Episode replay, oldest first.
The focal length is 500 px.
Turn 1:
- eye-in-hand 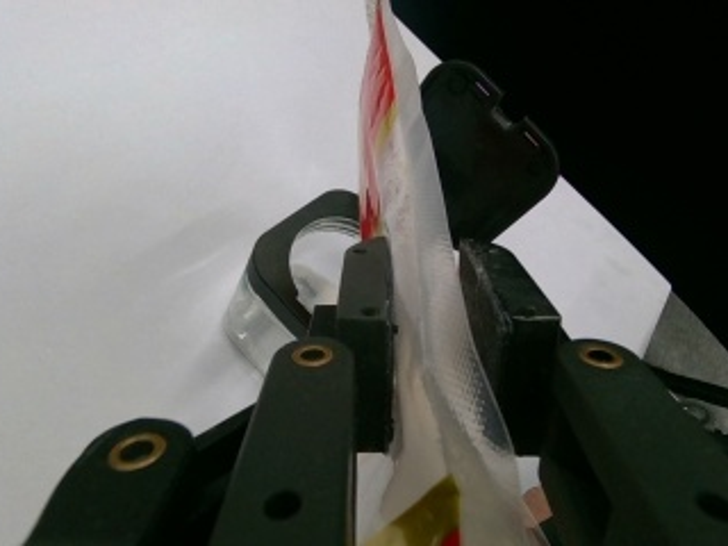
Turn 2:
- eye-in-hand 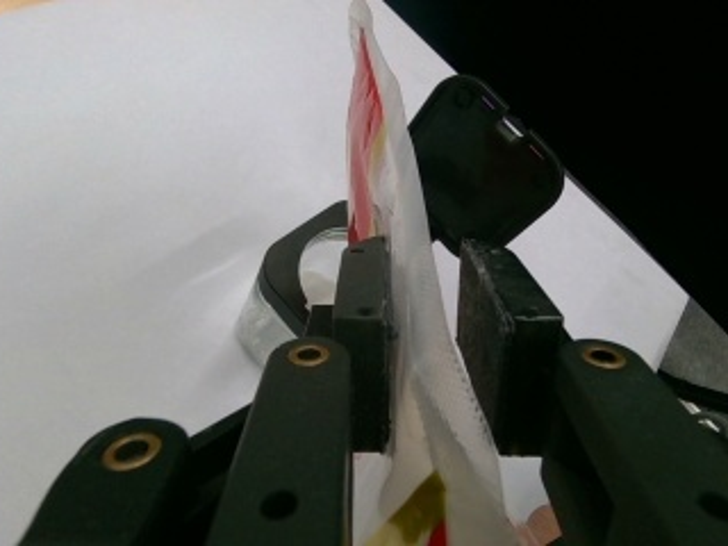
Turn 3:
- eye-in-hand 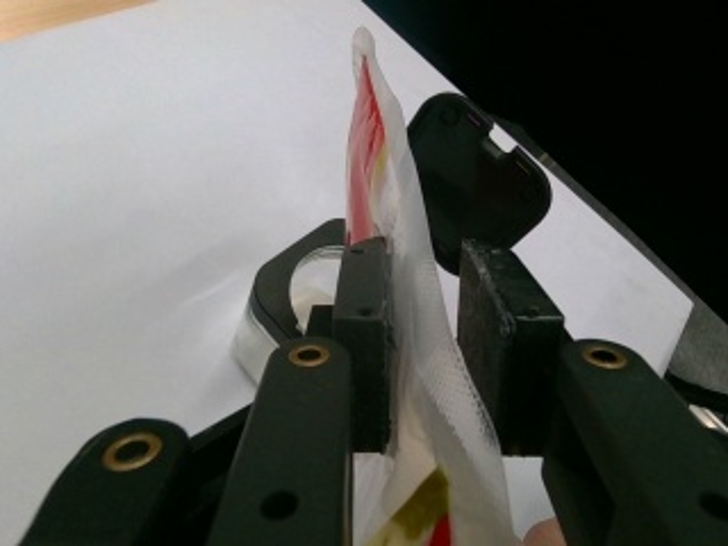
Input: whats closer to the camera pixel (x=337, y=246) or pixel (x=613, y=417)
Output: pixel (x=613, y=417)
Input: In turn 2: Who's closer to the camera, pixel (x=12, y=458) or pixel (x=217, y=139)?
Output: pixel (x=12, y=458)
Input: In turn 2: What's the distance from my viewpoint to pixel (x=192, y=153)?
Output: 0.328 m
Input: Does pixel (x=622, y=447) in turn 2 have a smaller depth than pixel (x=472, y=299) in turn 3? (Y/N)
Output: Y
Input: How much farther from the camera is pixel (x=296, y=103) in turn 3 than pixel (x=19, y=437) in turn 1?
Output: 0.175 m
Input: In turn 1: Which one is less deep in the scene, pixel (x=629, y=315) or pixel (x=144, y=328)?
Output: pixel (x=144, y=328)
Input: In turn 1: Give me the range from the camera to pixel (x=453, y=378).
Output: 0.083 m
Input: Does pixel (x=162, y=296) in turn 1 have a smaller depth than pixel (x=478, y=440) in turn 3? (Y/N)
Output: N
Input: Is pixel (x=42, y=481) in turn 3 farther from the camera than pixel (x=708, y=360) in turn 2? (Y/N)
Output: N
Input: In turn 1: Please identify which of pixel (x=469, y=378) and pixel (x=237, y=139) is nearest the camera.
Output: pixel (x=469, y=378)
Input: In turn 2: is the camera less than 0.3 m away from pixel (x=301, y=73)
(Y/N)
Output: N
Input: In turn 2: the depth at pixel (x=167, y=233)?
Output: 0.297 m
